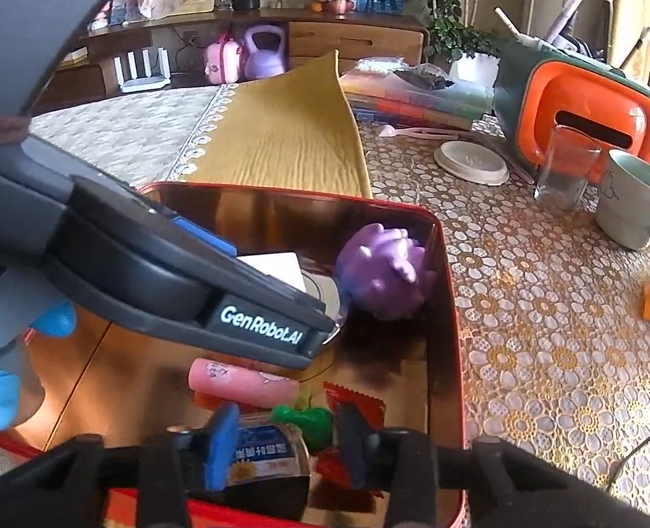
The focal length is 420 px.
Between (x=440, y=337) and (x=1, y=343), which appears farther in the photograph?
(x=440, y=337)

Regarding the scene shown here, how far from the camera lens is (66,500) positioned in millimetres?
52

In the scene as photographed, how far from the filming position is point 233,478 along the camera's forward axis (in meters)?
0.149

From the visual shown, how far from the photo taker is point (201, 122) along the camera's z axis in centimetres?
48.7

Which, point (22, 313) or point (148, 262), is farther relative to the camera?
point (22, 313)

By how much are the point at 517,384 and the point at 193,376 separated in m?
0.183

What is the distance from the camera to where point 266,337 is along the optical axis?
0.103 metres

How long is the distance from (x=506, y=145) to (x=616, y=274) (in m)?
0.210

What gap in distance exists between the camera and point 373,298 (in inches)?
8.29

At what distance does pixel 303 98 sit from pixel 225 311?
0.488 m

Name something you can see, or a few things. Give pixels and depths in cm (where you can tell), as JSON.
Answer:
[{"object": "pink tube", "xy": [242, 382], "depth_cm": 18.5}, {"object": "red wrapper", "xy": [370, 407]}, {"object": "small labelled bottle", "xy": [268, 458], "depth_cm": 15.6}]

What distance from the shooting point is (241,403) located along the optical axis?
18.7cm

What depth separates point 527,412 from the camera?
8.24 inches

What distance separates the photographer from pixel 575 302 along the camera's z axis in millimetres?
282

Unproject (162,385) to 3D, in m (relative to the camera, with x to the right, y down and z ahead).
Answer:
(-0.087, 0.064, 0.205)

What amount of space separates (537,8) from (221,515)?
69.60 inches

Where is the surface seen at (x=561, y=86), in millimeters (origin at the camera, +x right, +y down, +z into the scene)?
(243, -188, 355)

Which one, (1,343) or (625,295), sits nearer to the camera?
(1,343)
